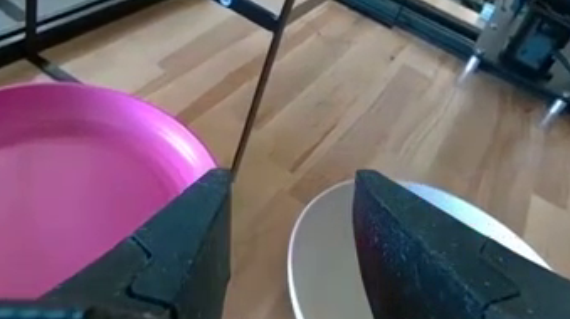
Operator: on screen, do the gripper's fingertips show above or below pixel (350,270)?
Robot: The gripper's fingertips appear above pixel (350,270) in the shot.
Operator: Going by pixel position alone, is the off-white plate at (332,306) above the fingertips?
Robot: No.
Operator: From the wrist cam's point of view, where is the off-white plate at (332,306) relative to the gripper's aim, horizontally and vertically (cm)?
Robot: Aligning the claw with the off-white plate at (332,306) in the gripper's own frame takes 3.9cm right and 17.8cm down.
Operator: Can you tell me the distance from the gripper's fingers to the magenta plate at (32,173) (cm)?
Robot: The Euclidean distance from the gripper fingertips to the magenta plate at (32,173) is 28.7cm.
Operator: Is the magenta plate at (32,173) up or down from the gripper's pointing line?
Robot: For pointing at the magenta plate at (32,173), the required vertical shift in the end effector's frame is down.
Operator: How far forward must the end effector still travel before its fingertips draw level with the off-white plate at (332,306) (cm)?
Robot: Depth-wise, along the approach, the off-white plate at (332,306) lies in front of the fingers by 17.5cm.
